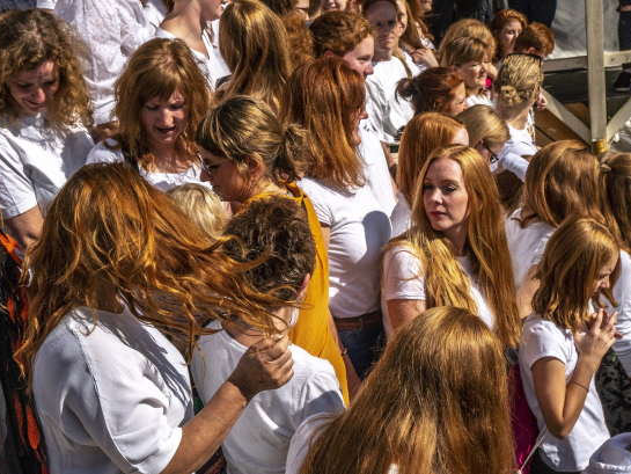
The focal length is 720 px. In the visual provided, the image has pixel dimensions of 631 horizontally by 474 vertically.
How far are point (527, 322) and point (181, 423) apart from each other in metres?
1.50

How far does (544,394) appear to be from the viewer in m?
2.58

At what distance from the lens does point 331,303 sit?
301 centimetres

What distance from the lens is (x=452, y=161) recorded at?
284cm

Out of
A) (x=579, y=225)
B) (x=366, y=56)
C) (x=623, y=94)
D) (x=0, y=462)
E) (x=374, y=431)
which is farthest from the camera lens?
(x=623, y=94)

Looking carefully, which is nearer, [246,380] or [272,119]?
[246,380]

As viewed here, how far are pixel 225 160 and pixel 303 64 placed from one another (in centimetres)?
69

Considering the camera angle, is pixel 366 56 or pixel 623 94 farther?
pixel 623 94

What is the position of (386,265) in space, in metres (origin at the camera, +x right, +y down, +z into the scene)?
(0.27, 0.11, 2.75)

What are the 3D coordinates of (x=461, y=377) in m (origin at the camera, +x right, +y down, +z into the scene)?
(0.31, 0.30, 1.53)

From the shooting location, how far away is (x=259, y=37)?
360 centimetres

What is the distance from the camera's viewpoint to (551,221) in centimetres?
341

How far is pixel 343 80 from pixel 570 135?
5.99m

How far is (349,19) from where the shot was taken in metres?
4.28

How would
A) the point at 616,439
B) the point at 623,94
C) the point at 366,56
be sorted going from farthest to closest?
the point at 623,94
the point at 366,56
the point at 616,439

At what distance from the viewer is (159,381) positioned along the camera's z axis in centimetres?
172

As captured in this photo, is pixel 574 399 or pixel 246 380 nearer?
pixel 246 380

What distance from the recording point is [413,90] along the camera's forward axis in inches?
175

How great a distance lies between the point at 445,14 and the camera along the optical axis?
8.05 metres

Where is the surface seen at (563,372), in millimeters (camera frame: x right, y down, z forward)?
(896, 490, 2606)

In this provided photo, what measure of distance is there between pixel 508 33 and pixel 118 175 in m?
6.17

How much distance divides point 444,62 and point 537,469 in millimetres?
3622

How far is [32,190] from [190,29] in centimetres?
149
